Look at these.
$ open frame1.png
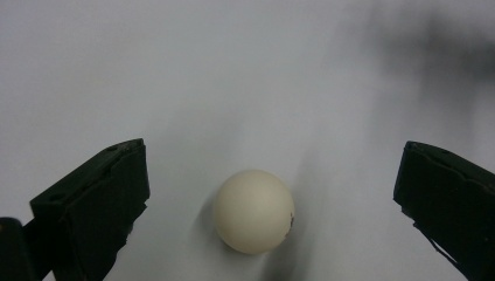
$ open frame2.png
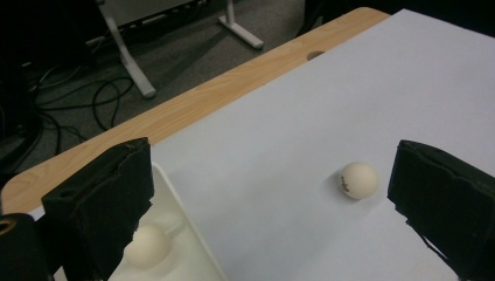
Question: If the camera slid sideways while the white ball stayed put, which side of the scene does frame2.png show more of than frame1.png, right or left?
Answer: Left.

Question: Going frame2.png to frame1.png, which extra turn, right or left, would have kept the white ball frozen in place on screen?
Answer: Left.

